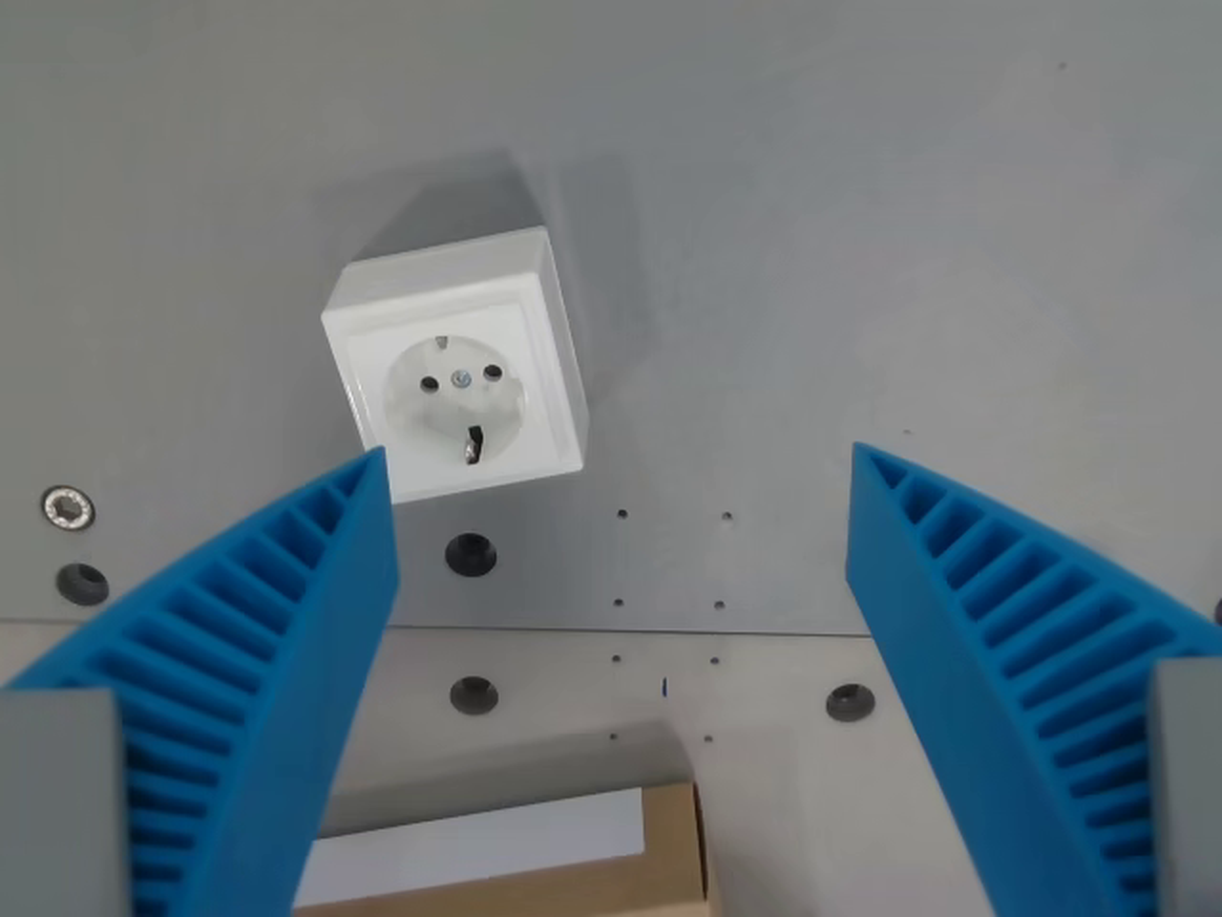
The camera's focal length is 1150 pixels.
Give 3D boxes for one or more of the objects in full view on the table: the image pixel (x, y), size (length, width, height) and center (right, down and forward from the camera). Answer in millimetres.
white power socket: [459, 362]; [63, 62, 50]; [-42, -30, 344] mm

